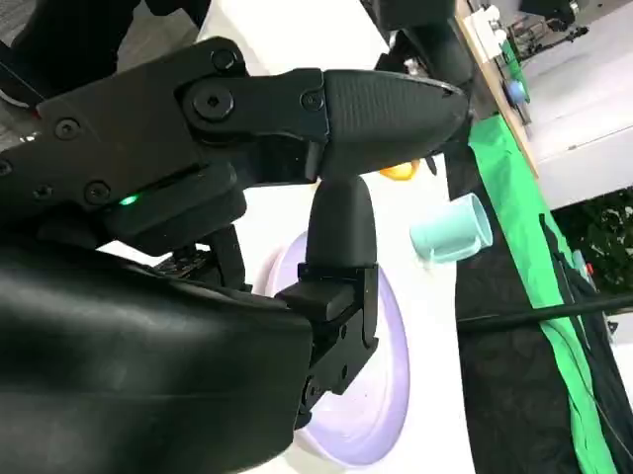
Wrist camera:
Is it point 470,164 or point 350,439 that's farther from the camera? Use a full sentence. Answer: Between point 470,164 and point 350,439, the more distant from the lens is point 470,164.
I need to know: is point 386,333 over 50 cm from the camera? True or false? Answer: false
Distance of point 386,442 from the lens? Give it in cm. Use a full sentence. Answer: Point 386,442 appears at a camera distance of 29.7 cm.
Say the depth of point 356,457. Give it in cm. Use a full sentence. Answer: In camera coordinates, point 356,457 has a depth of 27.0 cm.
